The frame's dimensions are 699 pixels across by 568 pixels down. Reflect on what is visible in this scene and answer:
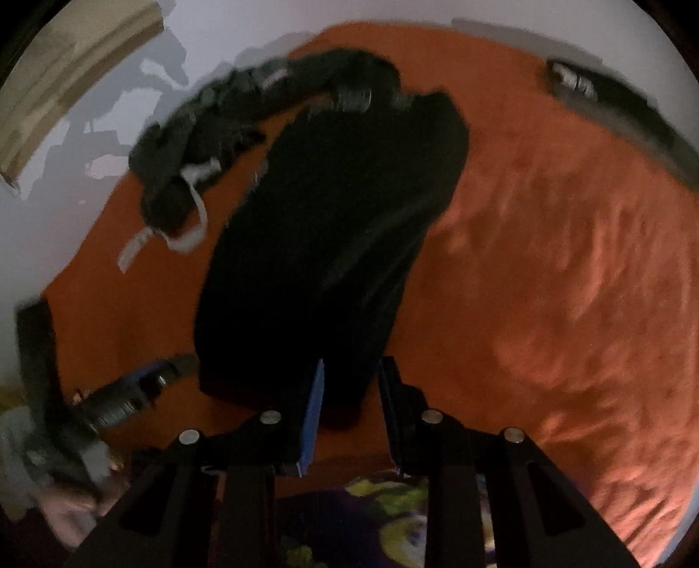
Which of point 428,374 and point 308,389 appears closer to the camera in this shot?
point 308,389

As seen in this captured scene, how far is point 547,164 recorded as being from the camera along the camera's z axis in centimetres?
32.1

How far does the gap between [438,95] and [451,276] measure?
0.278 meters

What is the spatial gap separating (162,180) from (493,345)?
54.2 cm

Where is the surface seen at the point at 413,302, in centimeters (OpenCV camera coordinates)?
(6.7, 1.9, 28.2)

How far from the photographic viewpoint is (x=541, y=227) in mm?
284

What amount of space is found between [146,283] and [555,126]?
2.630 feet

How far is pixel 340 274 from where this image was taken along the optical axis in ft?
0.858

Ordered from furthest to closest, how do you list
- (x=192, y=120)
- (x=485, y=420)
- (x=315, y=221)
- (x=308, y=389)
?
1. (x=192, y=120)
2. (x=315, y=221)
3. (x=485, y=420)
4. (x=308, y=389)

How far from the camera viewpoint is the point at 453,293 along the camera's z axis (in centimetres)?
27.6

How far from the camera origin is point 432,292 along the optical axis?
281mm

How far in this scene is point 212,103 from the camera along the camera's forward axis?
437 millimetres

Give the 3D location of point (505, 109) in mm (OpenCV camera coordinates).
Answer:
(295, -338, 383)

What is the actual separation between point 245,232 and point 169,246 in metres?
0.212

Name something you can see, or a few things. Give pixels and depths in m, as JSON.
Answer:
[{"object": "orange blanket", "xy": [551, 270], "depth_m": 0.259}, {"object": "black garment", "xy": [334, 243], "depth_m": 0.272}]

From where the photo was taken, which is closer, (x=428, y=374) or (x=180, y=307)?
(x=428, y=374)

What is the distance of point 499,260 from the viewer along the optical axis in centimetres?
28.0

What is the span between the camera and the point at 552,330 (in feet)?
0.761
